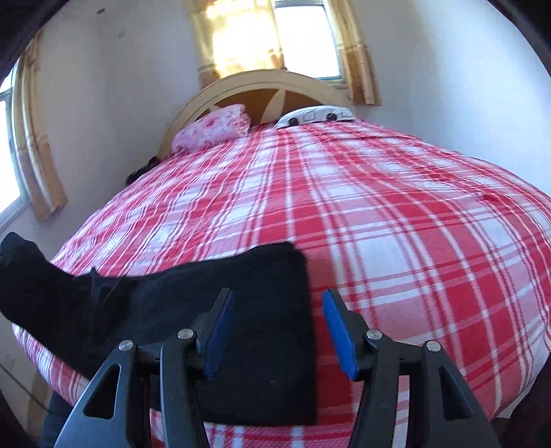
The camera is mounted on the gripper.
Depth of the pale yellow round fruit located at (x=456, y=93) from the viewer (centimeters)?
Not in frame

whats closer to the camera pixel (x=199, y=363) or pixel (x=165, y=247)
Pixel (x=199, y=363)

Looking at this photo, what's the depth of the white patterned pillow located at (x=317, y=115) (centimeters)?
127 cm

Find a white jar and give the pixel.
Not in the image

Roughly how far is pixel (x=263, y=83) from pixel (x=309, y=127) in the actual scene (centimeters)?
75 cm

